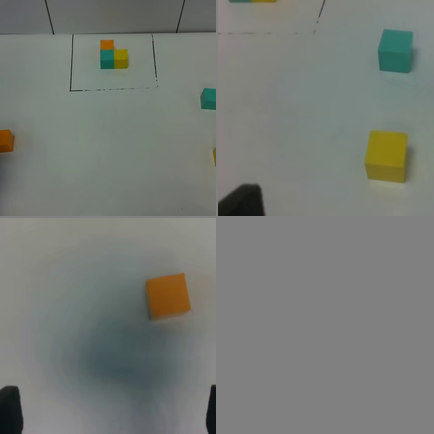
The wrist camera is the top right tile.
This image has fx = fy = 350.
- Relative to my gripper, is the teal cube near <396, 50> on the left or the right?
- right
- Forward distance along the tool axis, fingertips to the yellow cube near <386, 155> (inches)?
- 7.1 in
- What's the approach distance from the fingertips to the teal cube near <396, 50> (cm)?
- 30.2 cm
